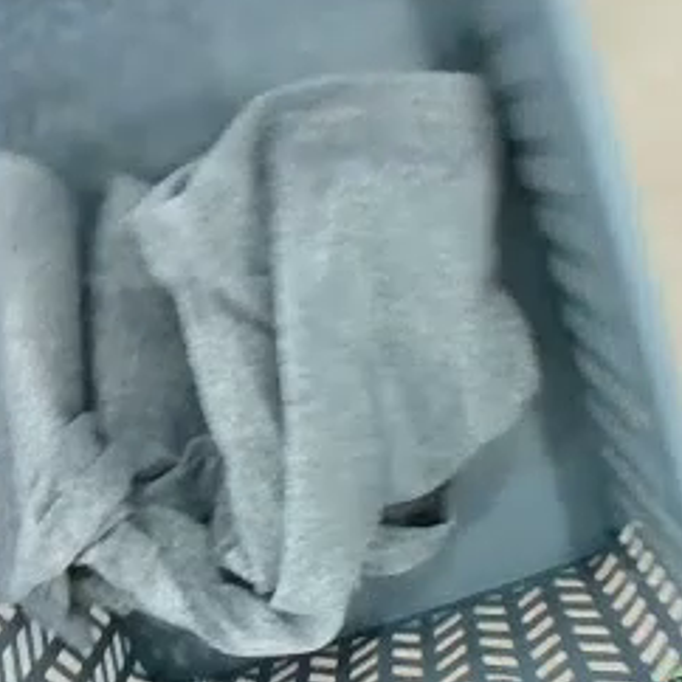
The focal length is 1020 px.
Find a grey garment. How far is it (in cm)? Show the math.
Pixel: (308, 342)
Edge pixels: (225, 136), (284, 651)
Size in the image = √((284 - 225)² + (651 - 136)²) = 518 px
Real size ≈ 15.0 cm
Depth = focal length · real size / size in the image = 1020 · 15.0 / 518 = 29.5 cm
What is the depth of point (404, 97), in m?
0.305
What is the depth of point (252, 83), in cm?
33.9
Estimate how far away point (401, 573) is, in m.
0.390
